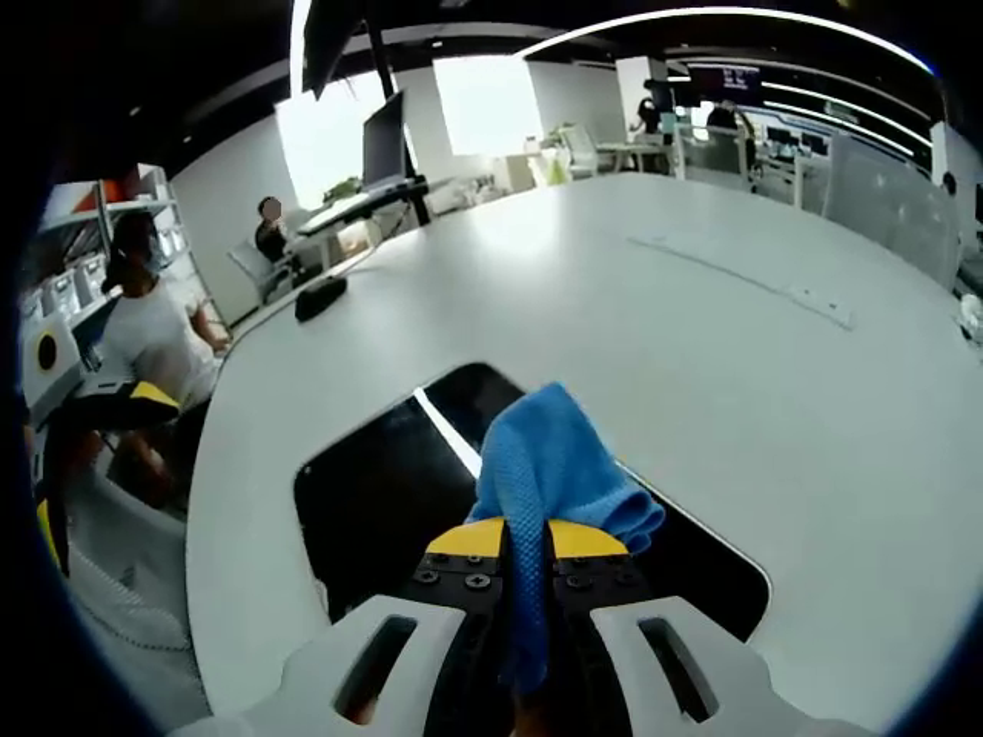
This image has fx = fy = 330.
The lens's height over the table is 5.4 inches.
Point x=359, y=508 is 0.0 inches above the table.
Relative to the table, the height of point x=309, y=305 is 0.6 inches.
